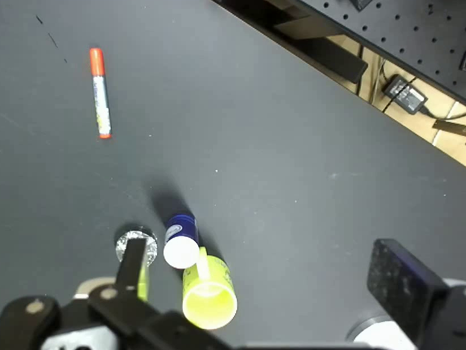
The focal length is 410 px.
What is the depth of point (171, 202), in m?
0.701
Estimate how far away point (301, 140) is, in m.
0.663
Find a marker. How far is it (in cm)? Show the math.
Pixel: (94, 52)
Edges: (95, 48), (105, 138)
Size in pixels = sqrt((105 - 95)^2 + (138 - 48)^2) = 91 px
Real size ≈ 13.2 cm
Depth = focal length * real size / size in pixels = 410 * 13.2 / 91 = 59.5 cm
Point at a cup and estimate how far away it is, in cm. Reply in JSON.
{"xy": [207, 289], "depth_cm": 69.8}
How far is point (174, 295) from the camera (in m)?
0.764
